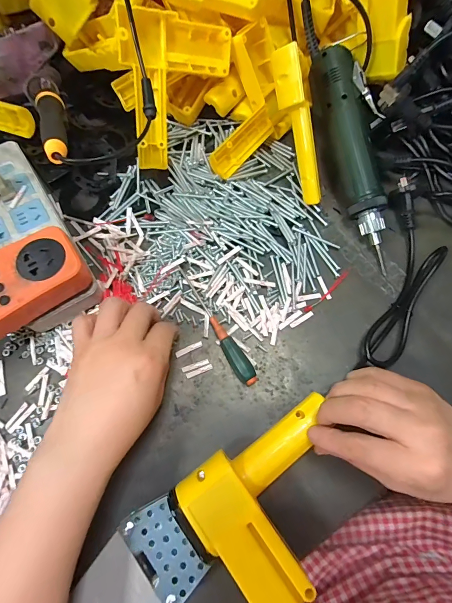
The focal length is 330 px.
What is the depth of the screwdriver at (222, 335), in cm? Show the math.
Opposite edges: (179, 270), (255, 383)
True span parallel to the image plane ≈ 13.9 cm
Apparent span = √((255 − 179)² + (383 − 270)²) = 136 px
Depth = focal length × true span / apparent span = 330 × 13.9 / 136 = 33.7 cm
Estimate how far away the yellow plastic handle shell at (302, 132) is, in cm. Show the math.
Opposite edges: (284, 45), (311, 204)
True span parallel to the image plane ≈ 16.2 cm
Apparent span = √((311 − 284)² + (204 − 45)²) = 161 px
Depth = focal length × true span / apparent span = 330 × 16.2 / 161 = 33.2 cm
